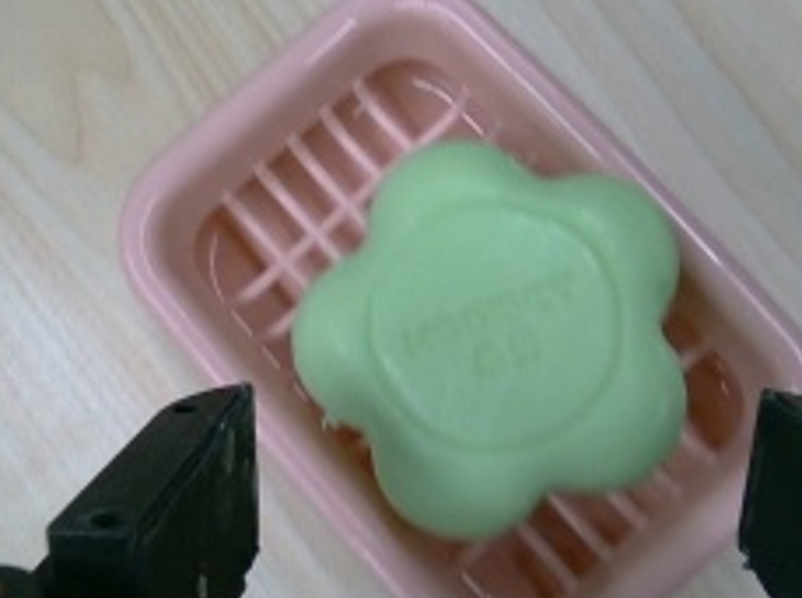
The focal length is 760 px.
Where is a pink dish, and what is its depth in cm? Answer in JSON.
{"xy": [404, 71], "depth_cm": 15.0}
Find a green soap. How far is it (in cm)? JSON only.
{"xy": [481, 351], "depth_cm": 11.6}
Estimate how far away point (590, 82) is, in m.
0.173
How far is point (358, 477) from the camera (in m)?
0.137
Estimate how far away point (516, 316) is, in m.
0.116
